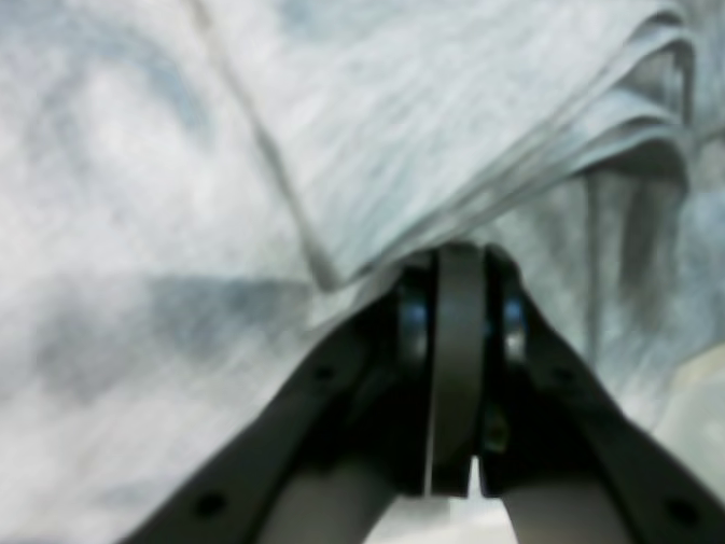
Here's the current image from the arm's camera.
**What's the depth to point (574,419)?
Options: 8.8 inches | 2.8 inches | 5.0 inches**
2.8 inches

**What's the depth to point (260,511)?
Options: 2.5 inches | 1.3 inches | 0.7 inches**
2.5 inches

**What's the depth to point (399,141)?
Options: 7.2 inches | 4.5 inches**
4.5 inches

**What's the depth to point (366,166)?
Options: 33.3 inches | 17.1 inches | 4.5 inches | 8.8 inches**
4.5 inches

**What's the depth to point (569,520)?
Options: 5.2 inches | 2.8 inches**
2.8 inches

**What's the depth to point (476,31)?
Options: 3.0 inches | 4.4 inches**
4.4 inches

